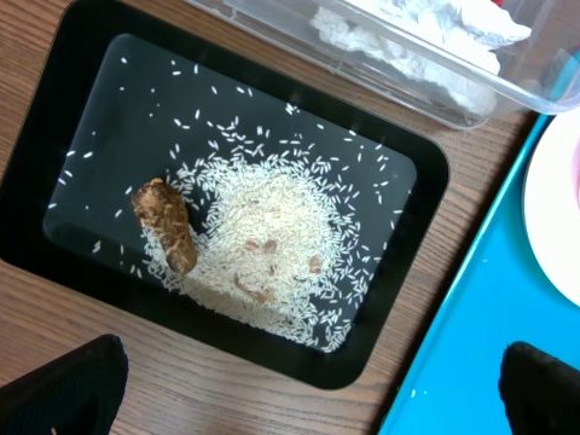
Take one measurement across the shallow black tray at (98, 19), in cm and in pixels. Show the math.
Real size ≈ 27.3 cm
Edges: (27, 117), (405, 272)
Size in the image = √((405 - 27)² + (272 - 117)²) = 409 px
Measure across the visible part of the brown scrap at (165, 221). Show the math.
Real size ≈ 6.7 cm
Edges: (147, 184), (190, 270)
Size in the image = √((190 - 147)² + (270 - 184)²) = 96 px
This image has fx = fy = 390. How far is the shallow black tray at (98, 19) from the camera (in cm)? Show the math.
Distance from the camera = focal length · real size / size in the image = 390 · 27.3 / 409 = 26.0 cm
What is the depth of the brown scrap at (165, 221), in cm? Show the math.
Distance from the camera = focal length · real size / size in the image = 390 · 6.7 / 96 = 27.2 cm
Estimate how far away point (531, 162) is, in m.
0.285
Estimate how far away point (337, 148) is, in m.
0.292
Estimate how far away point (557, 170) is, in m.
0.288
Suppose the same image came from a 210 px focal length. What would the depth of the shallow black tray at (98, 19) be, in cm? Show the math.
Distance from the camera = focal length · real size / size in the image = 210 · 27.3 / 409 = 14.0 cm
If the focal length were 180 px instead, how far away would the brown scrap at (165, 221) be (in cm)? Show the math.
Distance from the camera = focal length · real size / size in the image = 180 · 6.7 / 96 = 12.6 cm
